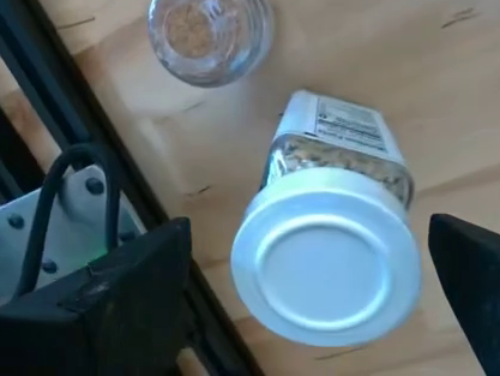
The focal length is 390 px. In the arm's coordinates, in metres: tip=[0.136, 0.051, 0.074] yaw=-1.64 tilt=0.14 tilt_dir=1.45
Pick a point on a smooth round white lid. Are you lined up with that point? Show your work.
Smooth round white lid: at (326, 258)
Where the gripper would land: (306, 230)
Gap right in the picture ≈ 0.006 m
Gap up in the picture ≈ 0.007 m (measured in the arm's xy plane; from this camera angle, the point appears below the landing spot)
Picture right, in the arm's axes = (cos(yaw), sin(yaw)) = (cos(-1.64), sin(-1.64)) = (-0.069, -0.998)
Picture up, in the arm's axes = (-sin(yaw), cos(yaw)) = (0.998, -0.069)
Move = gap right × picture right + gap up × picture up = 0.006 × (-0.069, -0.998) + 0.007 × (0.998, -0.069) = (0.007, -0.006) m
Target = tip + move = (0.136, 0.051) + (0.007, -0.006) = (0.143, 0.045) m
Distance to move = √(0.007² + (-0.006)²) = 0.009 m
Lined up (within 0.02 m)? 0.009 < 0.02, so yes
